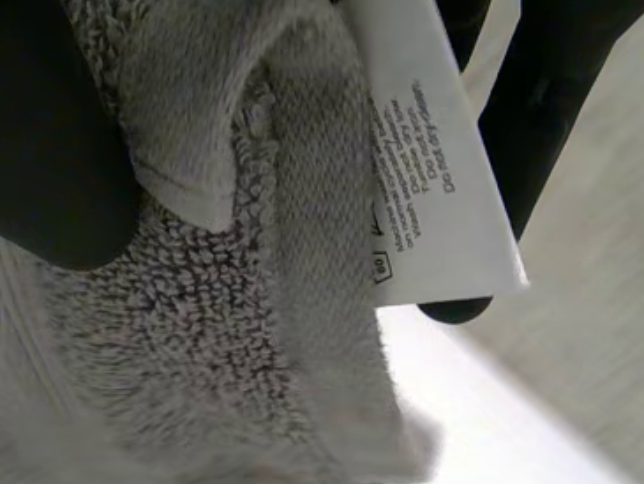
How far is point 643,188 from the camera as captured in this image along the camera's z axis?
21.77 inches

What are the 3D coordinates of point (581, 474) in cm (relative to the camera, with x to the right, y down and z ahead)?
(19.2, 17.3, 53.0)

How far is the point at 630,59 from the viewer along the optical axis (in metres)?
0.54

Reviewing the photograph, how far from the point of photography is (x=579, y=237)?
576 mm

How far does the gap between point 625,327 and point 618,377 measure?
1.61 inches

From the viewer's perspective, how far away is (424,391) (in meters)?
0.48

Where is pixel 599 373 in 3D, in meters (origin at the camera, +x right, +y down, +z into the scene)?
(0.222, 0.107, 0.584)

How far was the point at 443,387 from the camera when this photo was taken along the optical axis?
0.51 m

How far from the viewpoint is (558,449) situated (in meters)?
0.54

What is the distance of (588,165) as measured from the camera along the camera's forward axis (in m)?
0.56

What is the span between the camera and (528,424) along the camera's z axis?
0.55 meters

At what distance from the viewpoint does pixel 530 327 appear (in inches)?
23.70

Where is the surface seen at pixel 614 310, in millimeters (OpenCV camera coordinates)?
(228, 54, 573)
